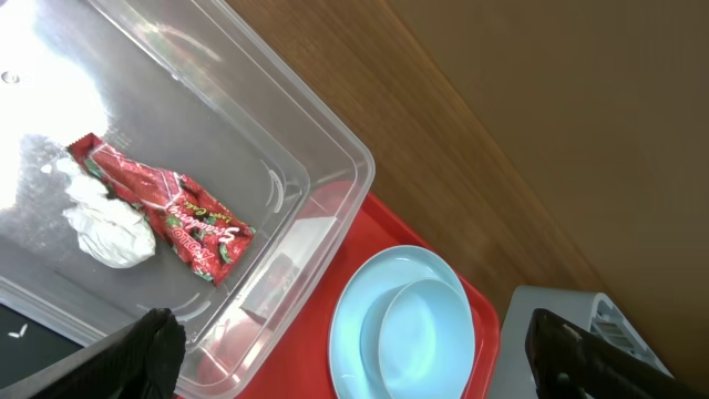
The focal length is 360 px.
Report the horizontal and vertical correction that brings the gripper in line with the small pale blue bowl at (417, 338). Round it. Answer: Right: 0.07 m and down: 0.23 m
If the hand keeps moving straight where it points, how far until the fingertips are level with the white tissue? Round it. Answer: 0.12 m
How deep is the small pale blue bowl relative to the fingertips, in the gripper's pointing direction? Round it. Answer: 0.21 m
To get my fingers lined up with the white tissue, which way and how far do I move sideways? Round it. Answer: Left: 0.15 m
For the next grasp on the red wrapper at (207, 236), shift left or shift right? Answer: Left
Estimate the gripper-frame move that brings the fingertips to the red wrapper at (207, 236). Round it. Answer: Left: 0.11 m, down: 0.07 m and forward: 0.16 m
